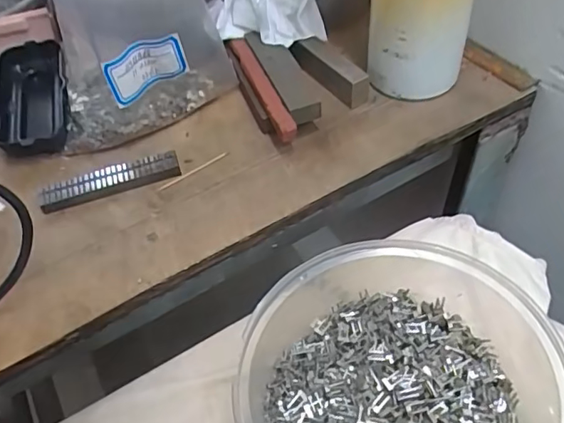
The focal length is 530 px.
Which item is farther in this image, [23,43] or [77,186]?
[23,43]

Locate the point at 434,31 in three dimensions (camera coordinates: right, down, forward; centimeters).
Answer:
(10.3, -12.3, 36.7)

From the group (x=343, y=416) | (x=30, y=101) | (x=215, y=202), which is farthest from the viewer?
(x=30, y=101)

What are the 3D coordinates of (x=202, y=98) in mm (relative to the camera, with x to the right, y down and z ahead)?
(-63, -90, 422)

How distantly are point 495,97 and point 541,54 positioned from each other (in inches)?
1.65

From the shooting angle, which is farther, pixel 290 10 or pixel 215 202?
pixel 290 10

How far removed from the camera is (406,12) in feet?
1.19

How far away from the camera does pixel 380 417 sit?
23.9 centimetres

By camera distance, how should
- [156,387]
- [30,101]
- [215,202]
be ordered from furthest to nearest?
[30,101], [215,202], [156,387]

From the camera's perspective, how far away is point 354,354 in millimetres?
264

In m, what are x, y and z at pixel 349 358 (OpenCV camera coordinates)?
(0.033, 0.072, 0.264)

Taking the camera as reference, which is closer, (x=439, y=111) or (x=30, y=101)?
(x=439, y=111)

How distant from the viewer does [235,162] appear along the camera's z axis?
384mm

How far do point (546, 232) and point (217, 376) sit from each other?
0.32m

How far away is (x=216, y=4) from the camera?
1.374 feet

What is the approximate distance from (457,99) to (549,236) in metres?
0.16

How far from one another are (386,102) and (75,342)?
27.9cm

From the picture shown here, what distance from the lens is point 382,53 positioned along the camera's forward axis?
392mm

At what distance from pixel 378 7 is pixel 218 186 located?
0.17 meters

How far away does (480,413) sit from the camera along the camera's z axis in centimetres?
24.8

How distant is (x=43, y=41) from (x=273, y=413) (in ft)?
1.16

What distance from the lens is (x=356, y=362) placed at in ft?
0.85

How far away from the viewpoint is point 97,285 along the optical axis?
325 mm
